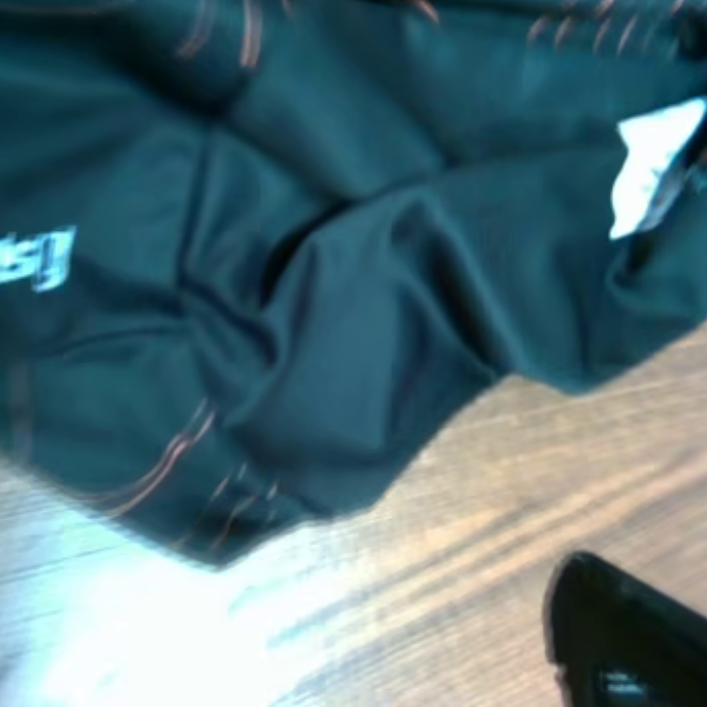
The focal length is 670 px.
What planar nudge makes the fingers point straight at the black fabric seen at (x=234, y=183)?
Lining the jaws up with the black fabric seen at (x=234, y=183) requires a translation of 0.3 in left and 1.2 in up.
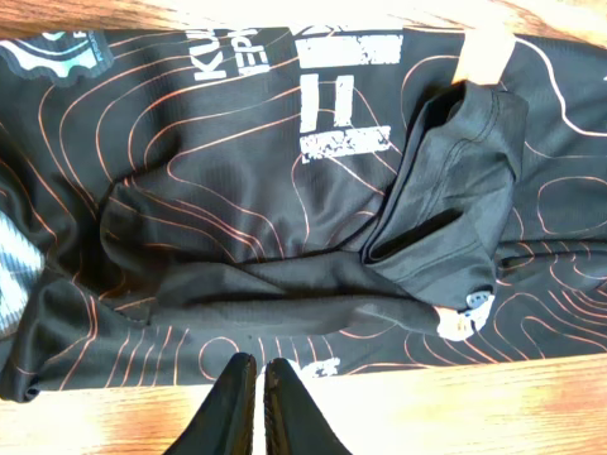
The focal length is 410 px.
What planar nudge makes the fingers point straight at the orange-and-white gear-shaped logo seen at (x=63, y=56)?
Lining the jaws up with the orange-and-white gear-shaped logo seen at (x=63, y=56) requires a translation of 3.0 in left and 2.5 in up.
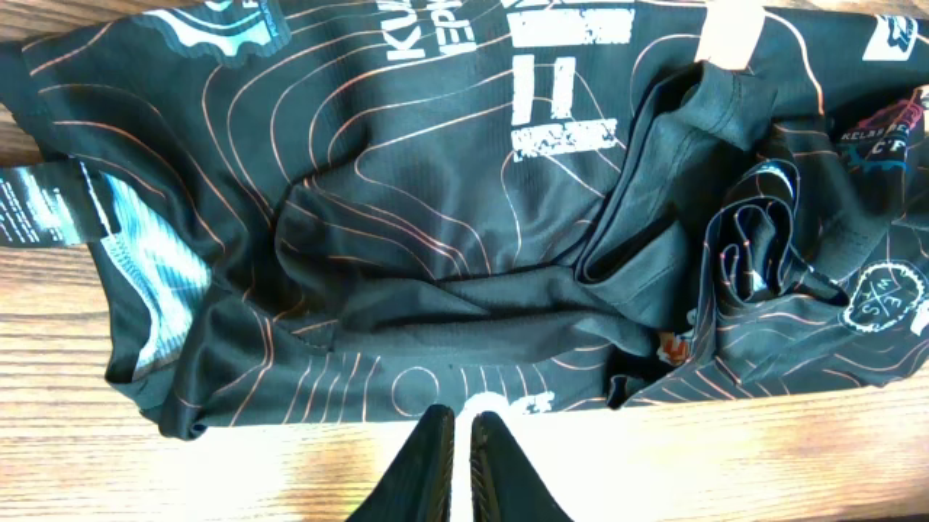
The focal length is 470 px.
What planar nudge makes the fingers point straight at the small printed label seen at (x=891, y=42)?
Lining the jaws up with the small printed label seen at (x=891, y=42) requires a translation of 7.1 in right and 2.7 in up.
